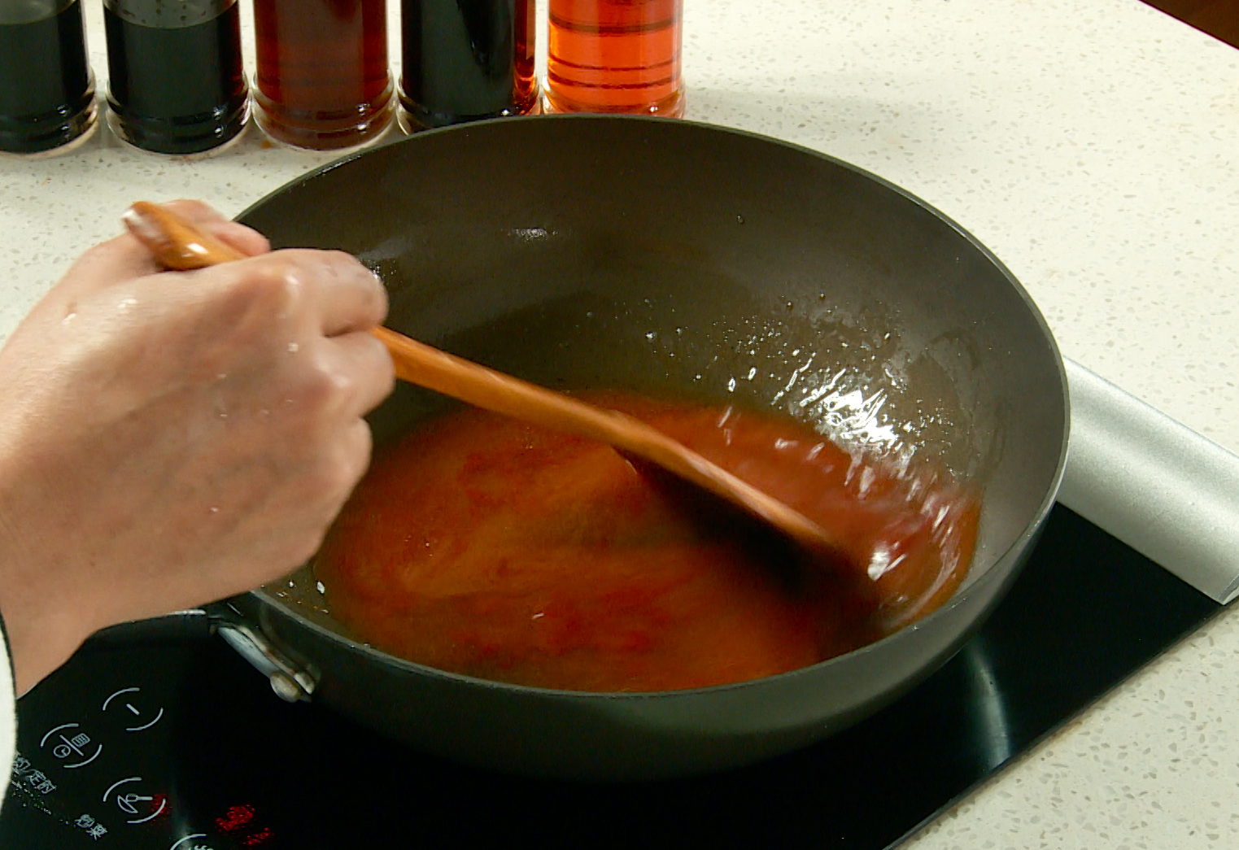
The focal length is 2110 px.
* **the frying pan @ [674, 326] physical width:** 30.3 cm
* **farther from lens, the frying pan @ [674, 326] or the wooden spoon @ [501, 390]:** The frying pan
